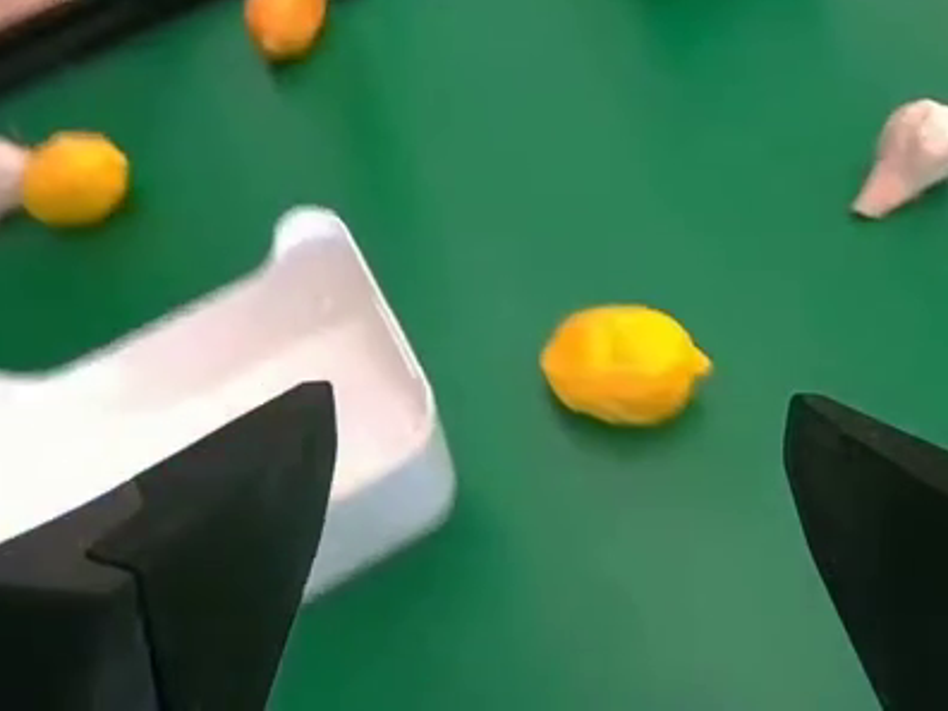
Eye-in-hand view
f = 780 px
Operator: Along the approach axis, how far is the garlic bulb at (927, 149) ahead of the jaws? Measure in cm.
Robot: ~27.0 cm
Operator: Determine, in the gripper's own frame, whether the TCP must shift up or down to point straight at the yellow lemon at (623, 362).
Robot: down
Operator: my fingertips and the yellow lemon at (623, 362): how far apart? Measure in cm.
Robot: ~21.7 cm
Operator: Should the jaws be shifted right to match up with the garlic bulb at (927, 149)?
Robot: yes
